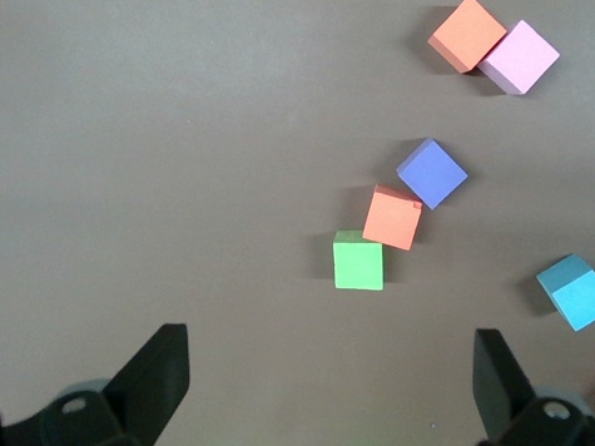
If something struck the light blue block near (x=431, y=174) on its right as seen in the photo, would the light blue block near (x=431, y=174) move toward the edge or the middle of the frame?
the middle
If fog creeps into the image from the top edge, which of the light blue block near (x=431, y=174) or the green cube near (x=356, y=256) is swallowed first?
the light blue block
